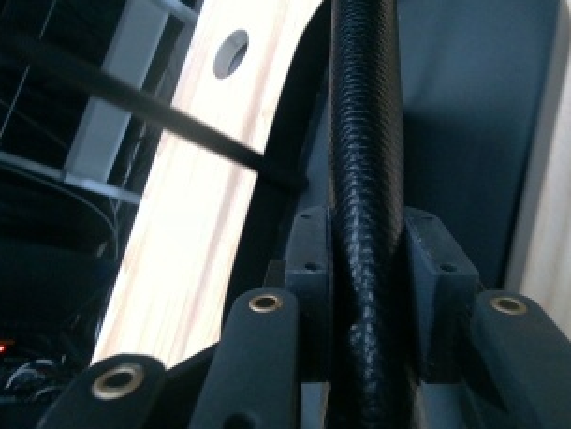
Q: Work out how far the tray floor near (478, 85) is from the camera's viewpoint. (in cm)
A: approx. 20 cm
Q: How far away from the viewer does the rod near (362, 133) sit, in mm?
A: approx. 105 mm
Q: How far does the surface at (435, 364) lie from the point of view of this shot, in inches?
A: approx. 3 in
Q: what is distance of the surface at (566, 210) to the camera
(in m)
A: approx. 0.16 m
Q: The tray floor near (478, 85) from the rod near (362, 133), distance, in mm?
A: approx. 134 mm
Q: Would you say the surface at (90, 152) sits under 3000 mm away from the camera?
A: yes
